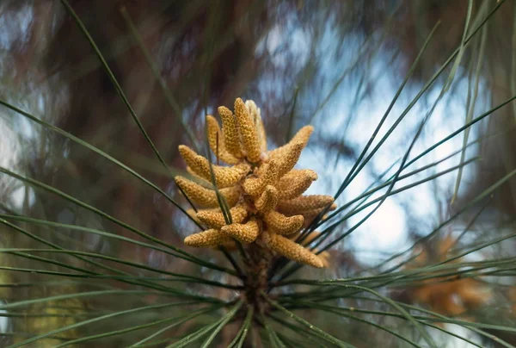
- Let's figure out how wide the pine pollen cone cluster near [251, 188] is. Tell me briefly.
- I'd say 5 centimetres.
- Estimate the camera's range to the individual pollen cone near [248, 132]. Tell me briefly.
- Approximately 21 centimetres.
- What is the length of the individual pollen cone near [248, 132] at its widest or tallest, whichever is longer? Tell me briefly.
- Estimated 2 centimetres.
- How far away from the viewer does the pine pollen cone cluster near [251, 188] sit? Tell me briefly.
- The pine pollen cone cluster near [251, 188] sits about 21 centimetres away.
